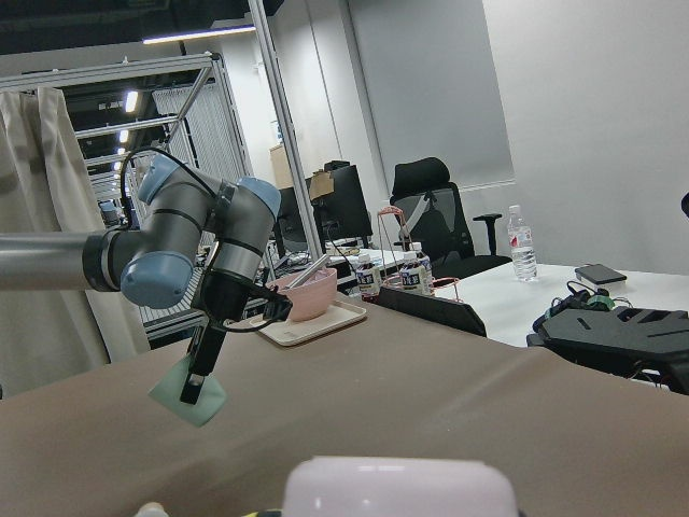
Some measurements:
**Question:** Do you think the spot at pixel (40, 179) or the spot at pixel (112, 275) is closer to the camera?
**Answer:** The spot at pixel (112, 275).

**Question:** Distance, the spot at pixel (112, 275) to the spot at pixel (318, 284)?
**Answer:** Roughly 63.5 cm.

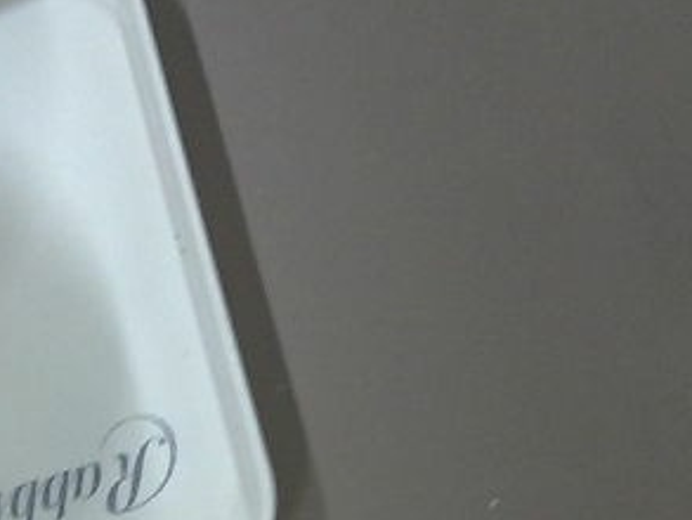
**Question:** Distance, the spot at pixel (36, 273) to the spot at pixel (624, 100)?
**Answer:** Roughly 18.0 cm.

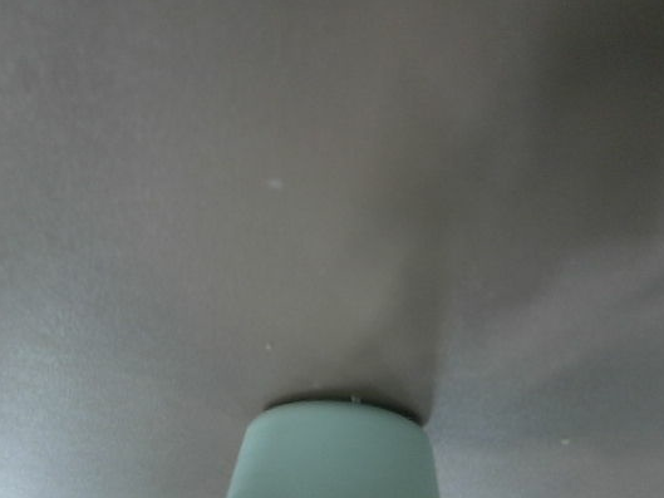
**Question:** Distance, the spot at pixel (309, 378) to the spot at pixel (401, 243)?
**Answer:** Roughly 6.5 cm.

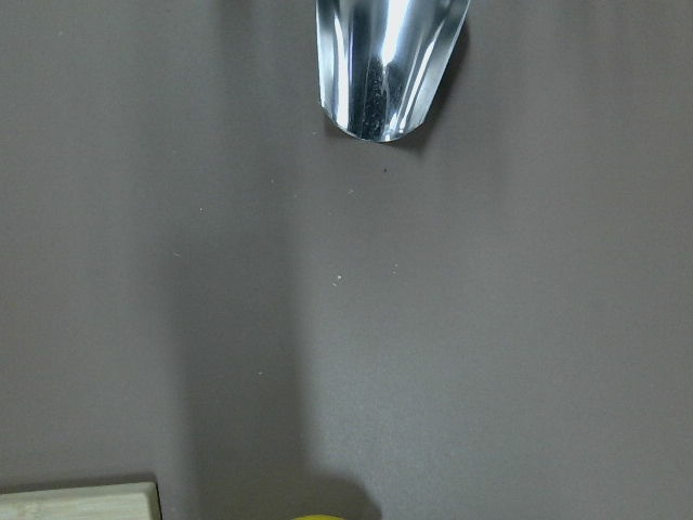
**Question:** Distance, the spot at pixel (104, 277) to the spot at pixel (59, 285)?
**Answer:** Roughly 3.4 cm.

